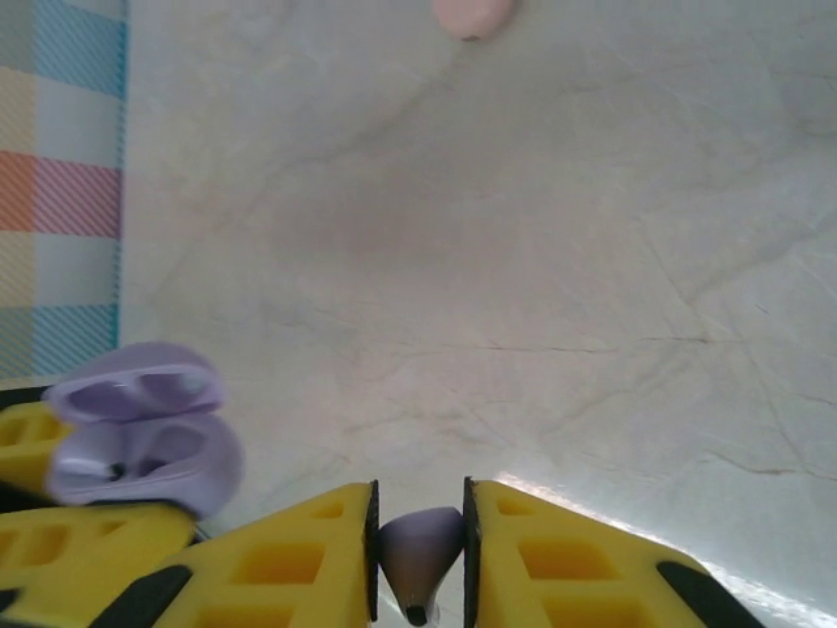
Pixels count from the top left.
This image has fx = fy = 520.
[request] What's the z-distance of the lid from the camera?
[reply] 13.8 centimetres.
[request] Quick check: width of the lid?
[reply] 2.1 centimetres.
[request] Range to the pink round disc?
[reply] 25.3 centimetres.
